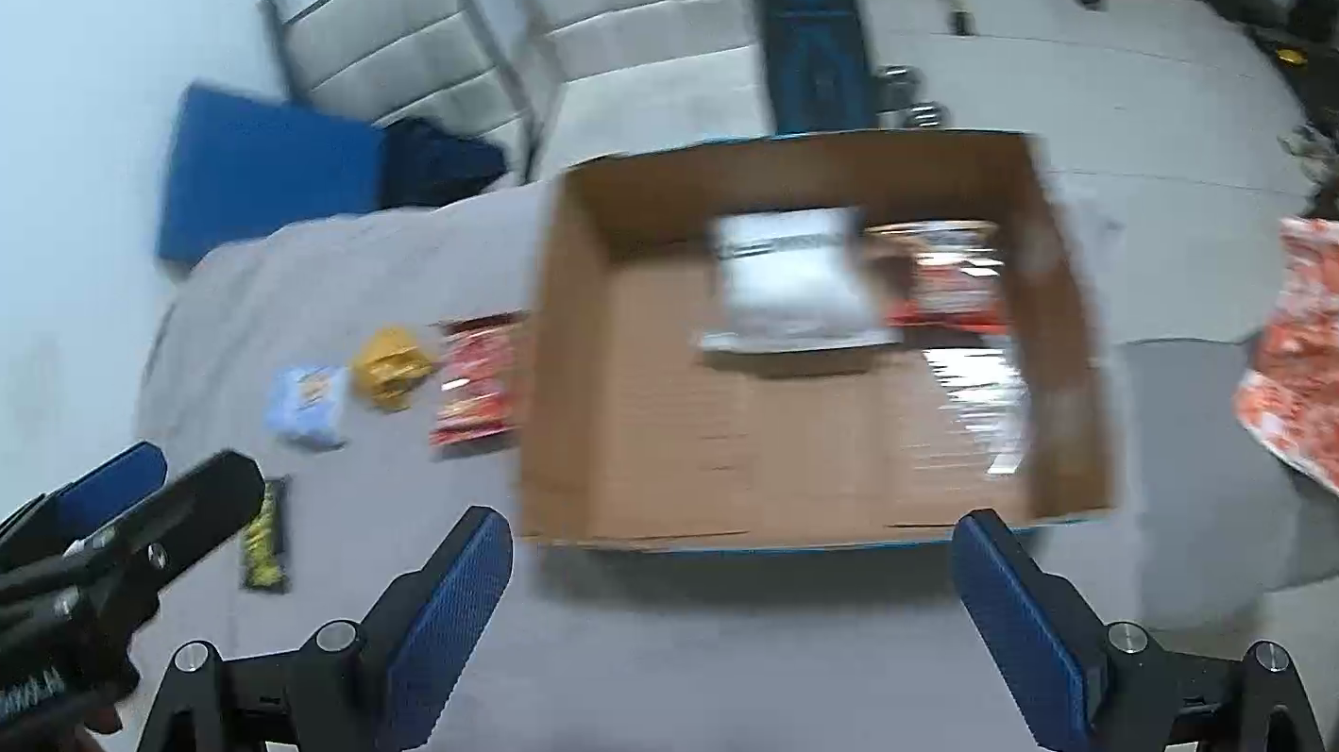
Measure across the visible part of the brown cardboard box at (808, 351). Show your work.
Physical size ~ 27.9 cm
Edges: (794, 137), (821, 545)
Size in the image = sqrt((821 - 794)**2 + (545 - 137)**2) = 409 px
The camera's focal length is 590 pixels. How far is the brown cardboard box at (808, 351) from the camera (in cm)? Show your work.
Depth = focal length * physical size / size in the image = 590 * 27.9 / 409 = 40.2 cm
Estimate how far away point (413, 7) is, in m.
0.80
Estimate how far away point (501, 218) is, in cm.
53.2
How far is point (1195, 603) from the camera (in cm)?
53.0
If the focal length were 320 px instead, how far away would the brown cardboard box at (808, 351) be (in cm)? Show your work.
Depth = focal length * physical size / size in the image = 320 * 27.9 / 409 = 21.8 cm
